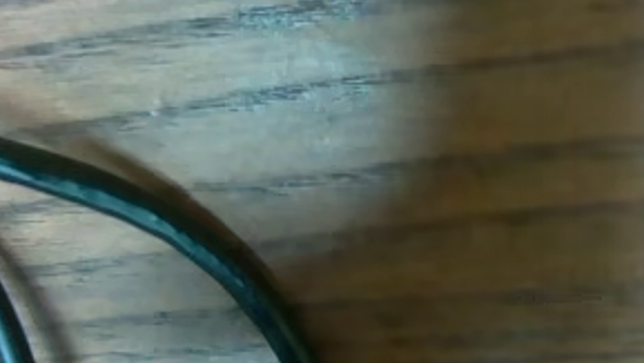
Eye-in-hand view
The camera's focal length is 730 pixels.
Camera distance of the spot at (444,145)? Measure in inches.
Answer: approx. 3.2 inches
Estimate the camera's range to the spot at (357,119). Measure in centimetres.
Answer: approx. 8.3 centimetres
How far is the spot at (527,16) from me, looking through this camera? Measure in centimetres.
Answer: approx. 7.6 centimetres
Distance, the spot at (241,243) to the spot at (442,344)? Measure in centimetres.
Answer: approx. 2.8 centimetres
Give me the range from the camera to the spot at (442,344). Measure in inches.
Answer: approx. 3.5 inches
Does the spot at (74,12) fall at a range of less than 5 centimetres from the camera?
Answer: no
